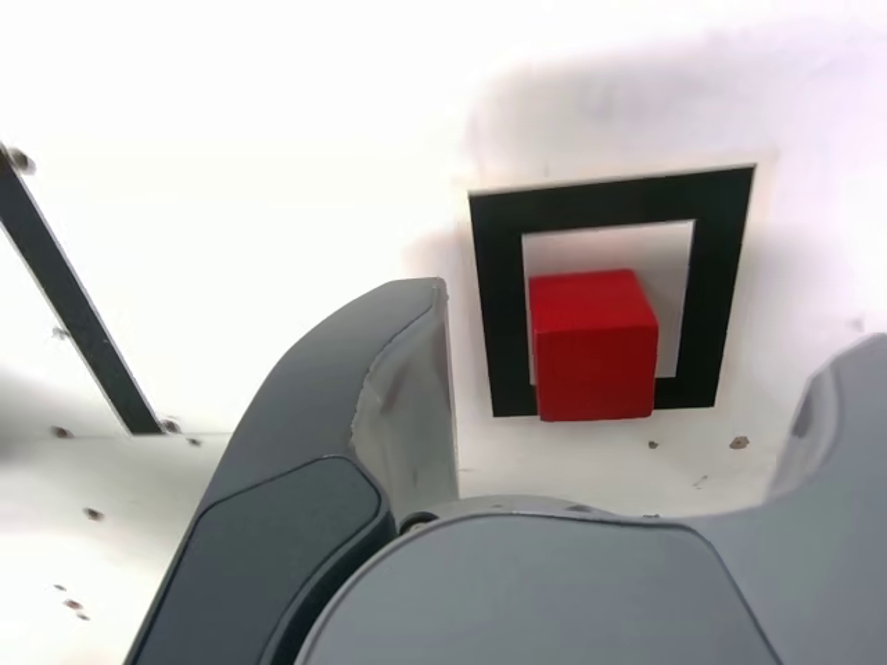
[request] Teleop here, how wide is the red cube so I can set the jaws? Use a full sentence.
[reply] The red cube is roughly 4.0 cm across.
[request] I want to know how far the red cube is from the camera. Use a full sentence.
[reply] The red cube sits 18.0 cm from the camera.
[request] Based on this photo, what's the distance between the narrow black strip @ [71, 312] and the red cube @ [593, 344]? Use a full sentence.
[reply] As the crow flies, the narrow black strip to the red cube is 22.5 cm.
